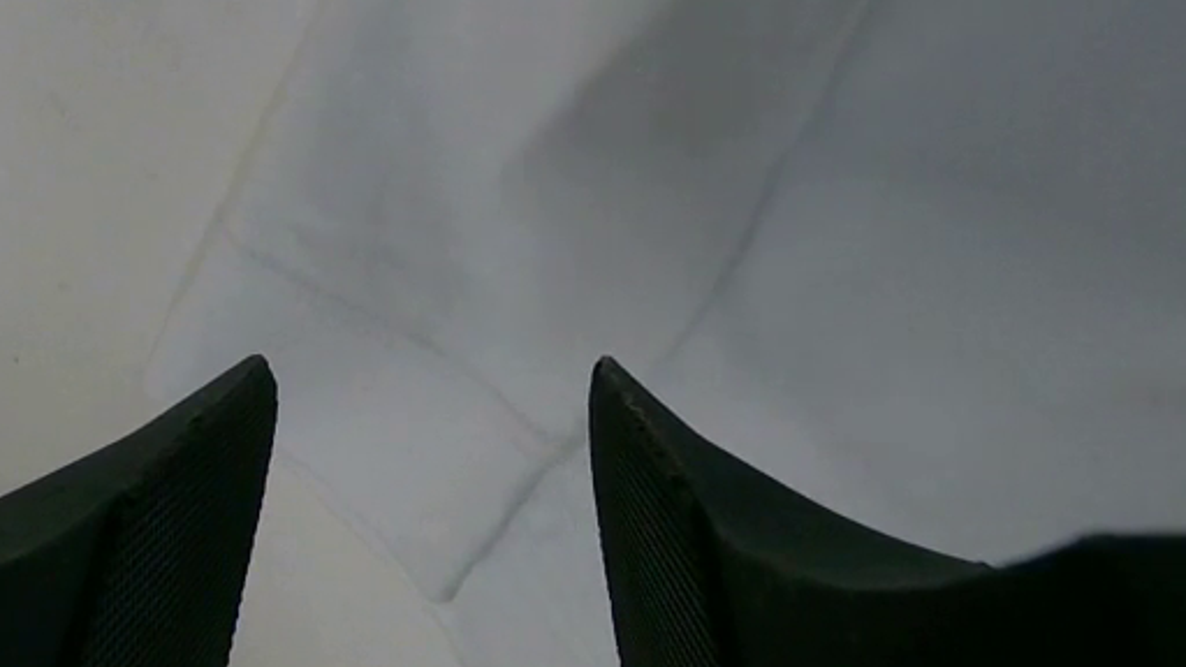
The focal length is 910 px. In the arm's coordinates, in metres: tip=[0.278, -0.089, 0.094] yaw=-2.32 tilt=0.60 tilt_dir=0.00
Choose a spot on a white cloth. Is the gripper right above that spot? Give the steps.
White cloth: pixel (626, 100)
Where the gripper would land: (587, 197)
Offset right in the image ≈ 0.008 m
Offset up in the image ≈ 0.025 m
Image right, in the arm's axes = (cos(yaw), sin(yaw)) = (cos(-2.32), sin(-2.32)) = (-0.681, -0.732)
Image up, in the arm's axes = (-sin(yaw), cos(yaw)) = (0.732, -0.681)
Move = offset right × image right + offset up × image up = 0.008 × (-0.681, -0.732) + 0.025 × (0.732, -0.681) = (0.013, -0.023) m
Goal = tip + move = (0.278, -0.089) + (0.013, -0.023) = (0.291, -0.112) m
Length of the move = √(0.013² + (-0.023)²) = 0.026 m
Lined up (within 0.02 m)? 0.026 ≥ 0.02, so no
